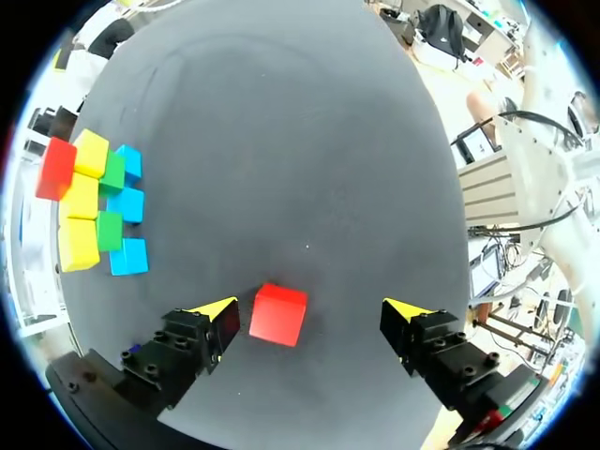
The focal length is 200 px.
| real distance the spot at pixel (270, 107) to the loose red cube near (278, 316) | 6.4 in |
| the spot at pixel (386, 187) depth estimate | 5.6 in |
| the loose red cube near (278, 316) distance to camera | 4.3 in |
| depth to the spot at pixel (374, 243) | 5.6 in |
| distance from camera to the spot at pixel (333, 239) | 5.6 in |
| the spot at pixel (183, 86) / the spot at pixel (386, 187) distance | 9.4 in |
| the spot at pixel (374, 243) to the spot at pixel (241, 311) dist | 4.5 in |
